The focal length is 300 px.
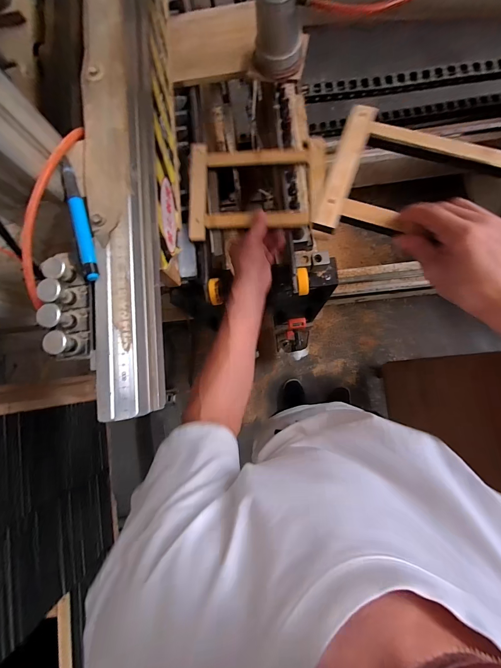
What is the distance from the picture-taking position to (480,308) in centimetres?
30.4

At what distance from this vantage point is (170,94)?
0.484 meters

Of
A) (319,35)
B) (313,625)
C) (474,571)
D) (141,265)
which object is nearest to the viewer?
(313,625)

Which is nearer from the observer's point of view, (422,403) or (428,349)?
(422,403)

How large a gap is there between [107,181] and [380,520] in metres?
0.361

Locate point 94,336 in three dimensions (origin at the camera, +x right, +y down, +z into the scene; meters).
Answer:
(-0.141, 0.003, 0.273)

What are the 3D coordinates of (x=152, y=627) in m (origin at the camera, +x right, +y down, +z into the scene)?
(-0.055, 0.165, 0.169)

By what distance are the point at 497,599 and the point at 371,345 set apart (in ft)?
4.721

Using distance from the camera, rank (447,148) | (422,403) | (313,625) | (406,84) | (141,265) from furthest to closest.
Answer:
(406,84)
(422,403)
(447,148)
(141,265)
(313,625)

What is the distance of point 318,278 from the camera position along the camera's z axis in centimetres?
60.4

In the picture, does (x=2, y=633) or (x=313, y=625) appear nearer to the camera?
(x=313, y=625)

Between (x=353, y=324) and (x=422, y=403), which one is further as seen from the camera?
(x=353, y=324)

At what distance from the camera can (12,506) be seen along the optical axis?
53.7 centimetres

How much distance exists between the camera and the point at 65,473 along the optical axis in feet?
2.227

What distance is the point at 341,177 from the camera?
0.372m

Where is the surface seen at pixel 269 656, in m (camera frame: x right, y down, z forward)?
(0.009, 0.156, 0.145)

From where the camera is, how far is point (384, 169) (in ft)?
4.417

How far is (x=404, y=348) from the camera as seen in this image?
1.519 meters

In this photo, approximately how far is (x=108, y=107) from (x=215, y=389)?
1.129 ft

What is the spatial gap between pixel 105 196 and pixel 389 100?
215.7 cm

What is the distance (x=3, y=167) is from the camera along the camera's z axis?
24.1 cm

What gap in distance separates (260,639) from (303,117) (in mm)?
953

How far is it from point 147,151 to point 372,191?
4.969ft
